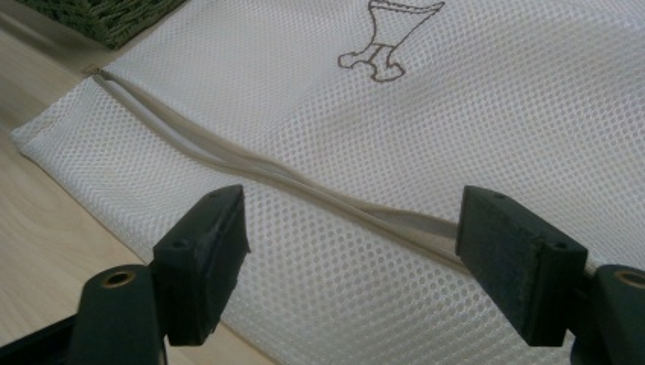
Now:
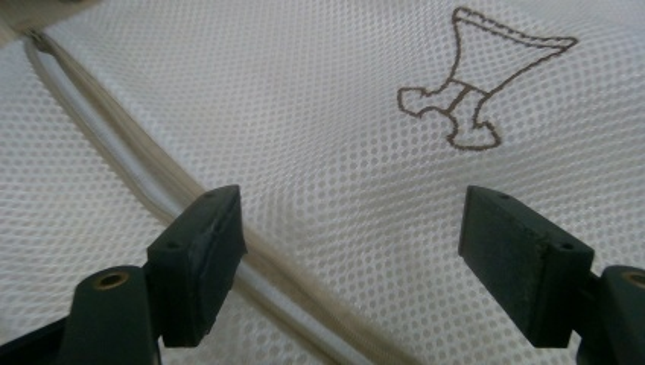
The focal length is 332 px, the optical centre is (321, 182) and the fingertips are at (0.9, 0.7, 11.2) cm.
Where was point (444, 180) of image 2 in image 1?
[374, 103]
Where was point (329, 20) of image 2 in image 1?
[290, 27]
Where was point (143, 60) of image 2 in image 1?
[169, 74]
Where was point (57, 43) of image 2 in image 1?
[113, 74]
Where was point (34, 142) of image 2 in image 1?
[111, 131]
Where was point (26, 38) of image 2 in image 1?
[94, 75]
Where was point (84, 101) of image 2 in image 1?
[137, 102]
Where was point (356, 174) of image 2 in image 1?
[316, 107]
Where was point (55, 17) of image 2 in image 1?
[108, 60]
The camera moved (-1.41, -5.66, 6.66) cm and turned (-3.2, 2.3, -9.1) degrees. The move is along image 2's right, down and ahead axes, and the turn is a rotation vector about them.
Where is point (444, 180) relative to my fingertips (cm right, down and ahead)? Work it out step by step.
Match in image 1: (374, 103)
Lens distortion: small
With the camera's turn undone = (374, 103) rotated by (3.2, -2.3, 9.1) degrees = (374, 92)
Disparity in y = 92 − 180 = -88 px
Pixels from centre = 92 − 182 = -90 px
Depth = (focal length × move down − pixels from centre × move ahead) / disparity = (332 × (-5.66) − (-90) × 6.66) / (-88) = (-1879.12 − (-599.4)) / (-88) = -1279.72 / (-88) = 14.5 cm
Right of the camera = (x − centre x) × depth / focal length = (444 − 321) × 14.5 / 332 = 5.4 cm
Down from the camera = (y − centre y) × depth / focal length = (180 − 182) × 14.5 / 332 = -0.1 cm
From the fingertips = (right, down, depth) − fingertips = (5.4, -0.1, 14.5) − (0.9, 0.7, 11.2) = (4.5, -0.8, 3.3) cm
Would the fingertips close on that exact spot? no
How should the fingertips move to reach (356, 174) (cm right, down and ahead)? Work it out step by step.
Match in image 1: (316, 107)
Lens distortion: small
With the camera's turn undone = (316, 107) rotated by (3.2, -2.3, 9.1) degrees = (316, 86)
Disparity in y = 86 − 174 = -88 px
Pixels from centre = 86 − 182 = -96 px
Depth = (focal length × move down − pixels from centre × move ahead) / disparity = (332 × (-5.66) − (-96) × 6.66) / (-88) = (-1879.12 − (-639.36)) / (-88) = -1239.76 / (-88) = 14.1 cm
Right of the camera = (x − centre x) × depth / focal length = (356 − 321) × 14.1 / 332 = 1.5 cm
Down from the camera = (y − centre y) × depth / focal length = (174 − 182) × 14.1 / 332 = -0.3 cm
From the fingertips = (right, down, depth) − fingertips = (1.5, -0.3, 14.1) − (0.9, 0.7, 11.2) = (0.6, -1.0, 2.9) cm
Would the fingertips close on that exact spot? no
